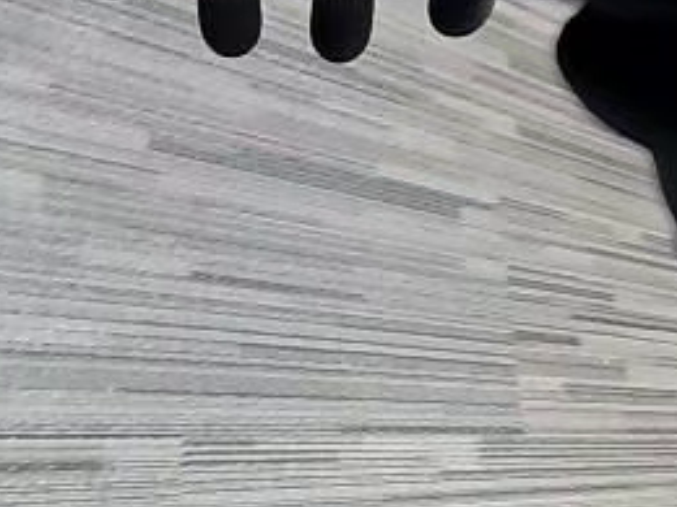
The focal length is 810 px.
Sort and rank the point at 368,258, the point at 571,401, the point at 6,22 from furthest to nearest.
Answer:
the point at 571,401
the point at 368,258
the point at 6,22

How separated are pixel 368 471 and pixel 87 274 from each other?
33.0 cm

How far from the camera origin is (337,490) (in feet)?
2.530

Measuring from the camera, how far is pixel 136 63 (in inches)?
26.78

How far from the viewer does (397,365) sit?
0.830 meters

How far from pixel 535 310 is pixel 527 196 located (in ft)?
0.440

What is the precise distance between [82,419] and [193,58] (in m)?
0.319

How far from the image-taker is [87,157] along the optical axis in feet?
2.124

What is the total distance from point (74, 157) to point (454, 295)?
432 mm

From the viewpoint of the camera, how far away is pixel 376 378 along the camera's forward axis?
812 millimetres

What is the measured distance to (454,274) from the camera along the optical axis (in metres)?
0.889

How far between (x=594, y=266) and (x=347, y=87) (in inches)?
16.70

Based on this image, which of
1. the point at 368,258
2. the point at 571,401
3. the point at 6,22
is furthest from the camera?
the point at 571,401

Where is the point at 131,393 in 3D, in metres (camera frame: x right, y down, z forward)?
(-0.164, 0.109, 0.657)

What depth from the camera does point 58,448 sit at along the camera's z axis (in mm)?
620

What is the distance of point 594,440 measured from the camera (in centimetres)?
100.5

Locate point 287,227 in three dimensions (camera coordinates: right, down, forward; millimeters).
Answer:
(-48, -25, 763)

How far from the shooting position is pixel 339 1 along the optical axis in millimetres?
166

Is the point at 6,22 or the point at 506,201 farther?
the point at 506,201

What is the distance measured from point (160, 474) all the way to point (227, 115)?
0.309 metres

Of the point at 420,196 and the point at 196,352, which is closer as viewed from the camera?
the point at 196,352

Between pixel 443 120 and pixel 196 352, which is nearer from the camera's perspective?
pixel 196 352

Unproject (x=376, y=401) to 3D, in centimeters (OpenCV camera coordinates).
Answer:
(3.6, 14.0, 80.9)
